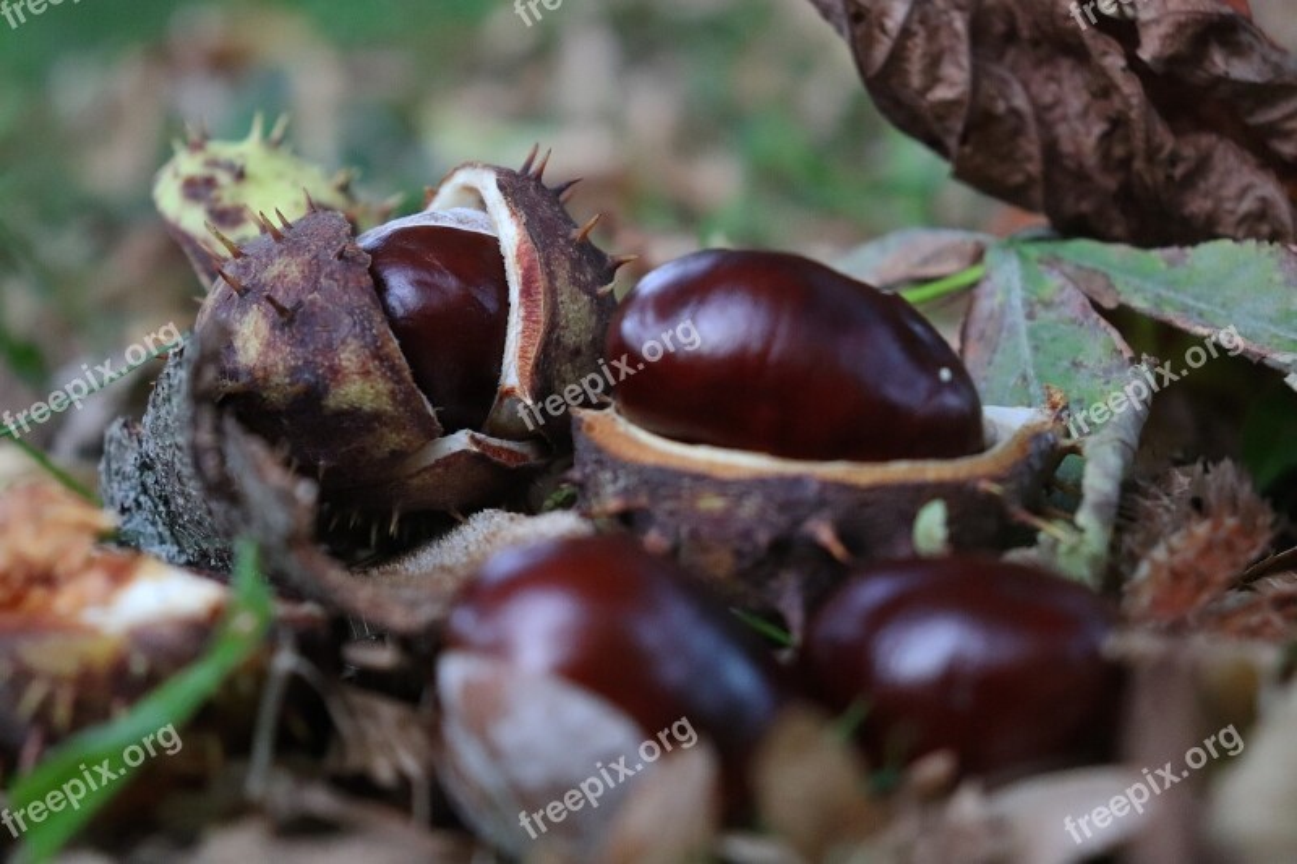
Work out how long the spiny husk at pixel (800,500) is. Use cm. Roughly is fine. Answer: 4
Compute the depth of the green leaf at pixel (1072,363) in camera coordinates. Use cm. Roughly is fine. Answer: 21
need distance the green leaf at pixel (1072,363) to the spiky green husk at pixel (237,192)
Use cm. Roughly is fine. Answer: 10
